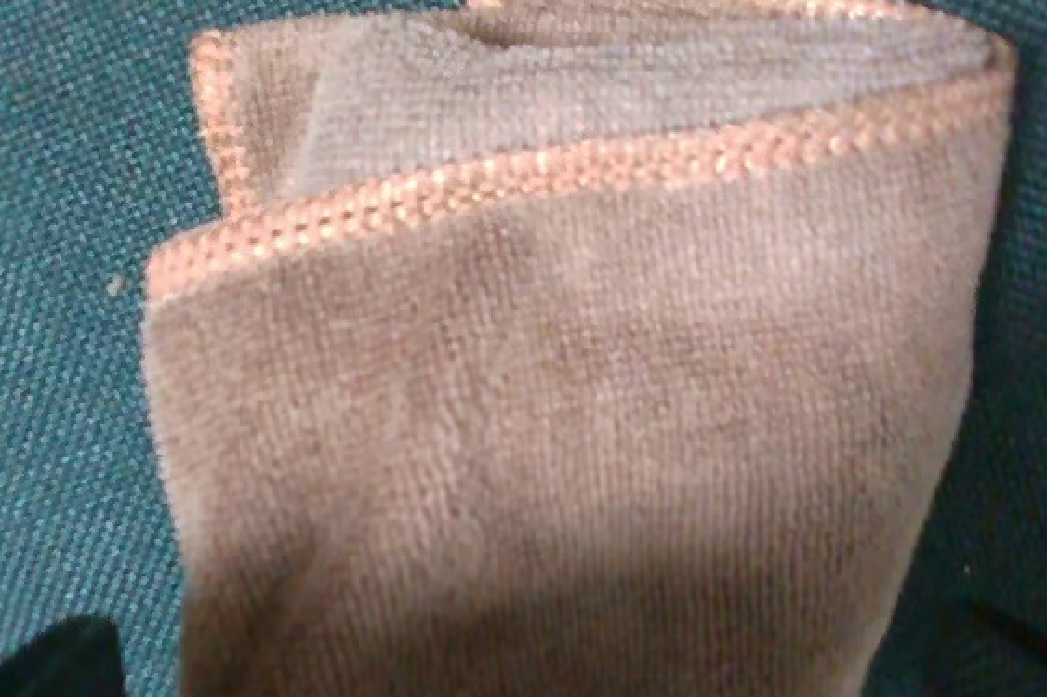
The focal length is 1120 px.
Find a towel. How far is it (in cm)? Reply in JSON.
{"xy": [571, 482], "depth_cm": 11.9}
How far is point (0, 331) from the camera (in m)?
0.159
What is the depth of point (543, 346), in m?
0.116
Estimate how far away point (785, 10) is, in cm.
13.7
